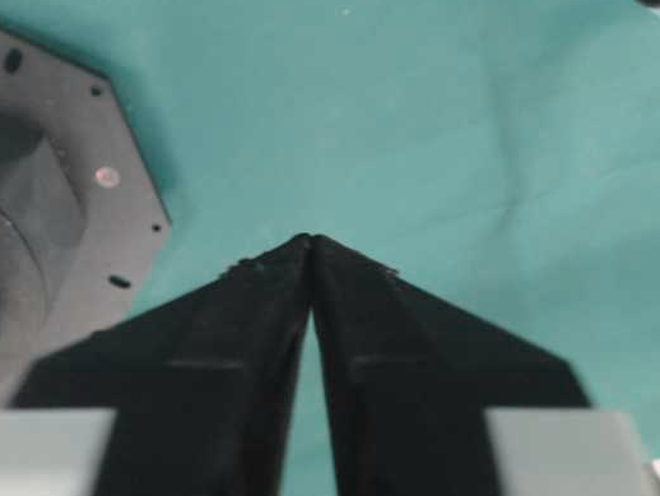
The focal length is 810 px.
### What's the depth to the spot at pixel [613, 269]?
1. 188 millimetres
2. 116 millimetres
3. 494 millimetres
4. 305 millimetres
3

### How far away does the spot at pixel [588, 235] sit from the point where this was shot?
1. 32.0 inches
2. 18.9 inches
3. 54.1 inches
2

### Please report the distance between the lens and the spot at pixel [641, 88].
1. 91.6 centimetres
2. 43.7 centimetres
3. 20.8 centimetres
2

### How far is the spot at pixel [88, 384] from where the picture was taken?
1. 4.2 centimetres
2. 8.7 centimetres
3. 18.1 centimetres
2

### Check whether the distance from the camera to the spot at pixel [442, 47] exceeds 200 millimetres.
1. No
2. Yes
2

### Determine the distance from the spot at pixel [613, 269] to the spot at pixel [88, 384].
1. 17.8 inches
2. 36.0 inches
1

